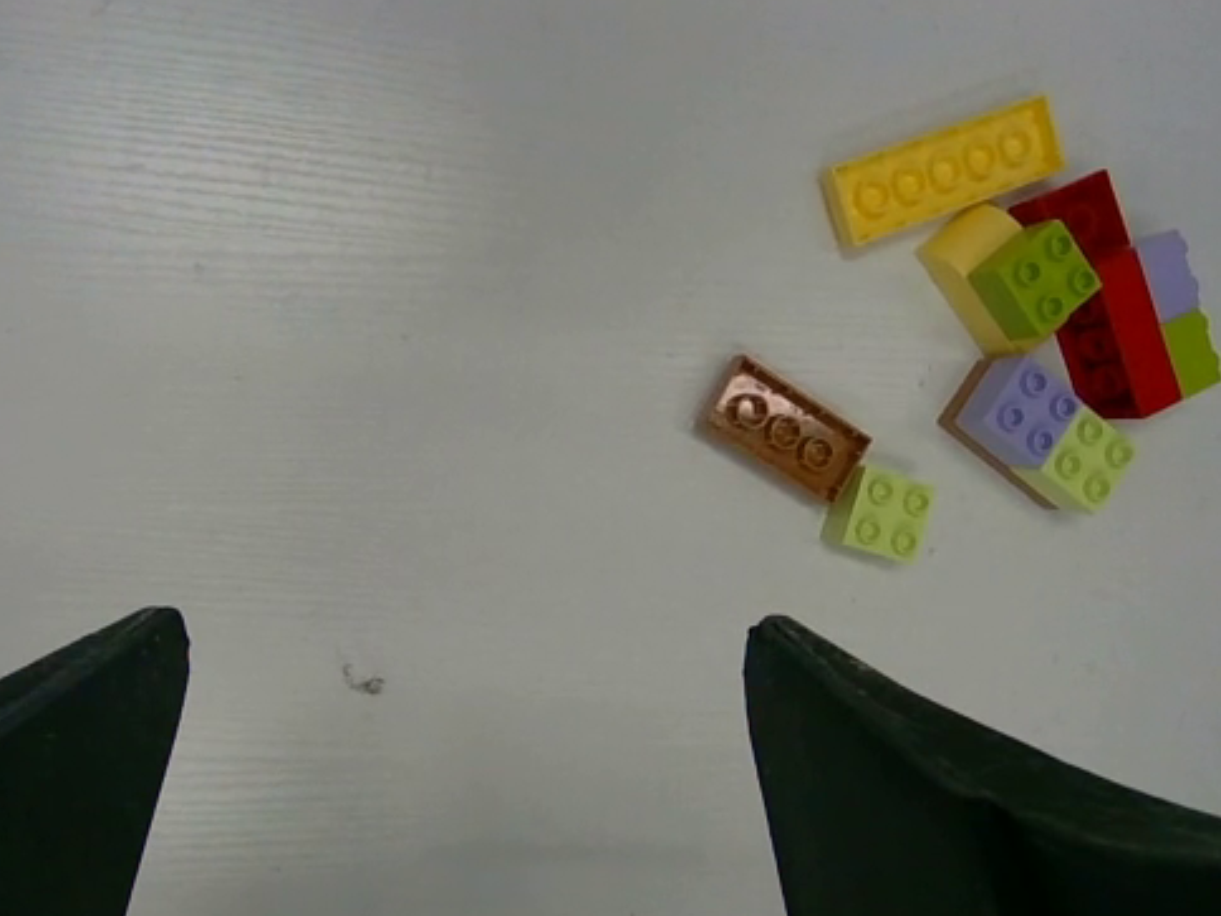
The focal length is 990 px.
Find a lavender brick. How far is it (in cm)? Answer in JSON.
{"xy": [1017, 405], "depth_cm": 36.5}
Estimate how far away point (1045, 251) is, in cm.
35.5
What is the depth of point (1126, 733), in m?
0.422
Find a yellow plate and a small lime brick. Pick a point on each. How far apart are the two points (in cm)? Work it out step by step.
Yellow plate: at (942, 170), depth: about 37.7 cm
Small lime brick: at (879, 510), depth: about 37.5 cm
Gap in the image plane: about 13.4 cm
Depth gap = 37.7 - 37.5 = 0.2 cm
Straight-line distance = sqrt(gap in the image plane^2 + depth gap^2) = sqrt(13.4^2 + 0.2^2) = 13.4 cm
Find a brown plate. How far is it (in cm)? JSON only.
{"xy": [785, 425], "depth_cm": 37.8}
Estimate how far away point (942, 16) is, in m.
0.380
